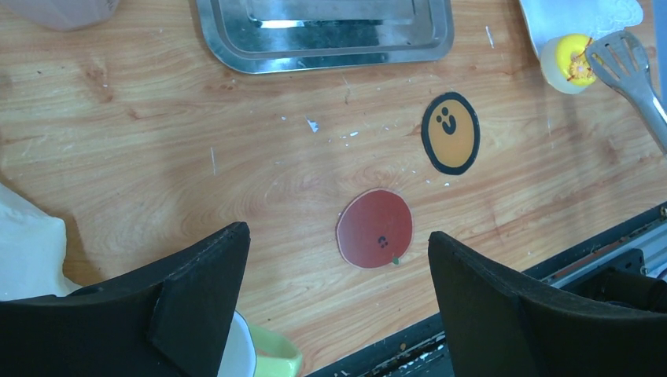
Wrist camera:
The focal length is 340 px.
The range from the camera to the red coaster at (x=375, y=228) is 34cm.
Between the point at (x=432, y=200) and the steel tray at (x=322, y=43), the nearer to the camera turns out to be the steel tray at (x=322, y=43).
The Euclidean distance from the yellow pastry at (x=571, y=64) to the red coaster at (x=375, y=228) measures 29cm.
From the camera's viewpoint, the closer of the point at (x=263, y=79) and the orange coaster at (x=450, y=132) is the point at (x=263, y=79).
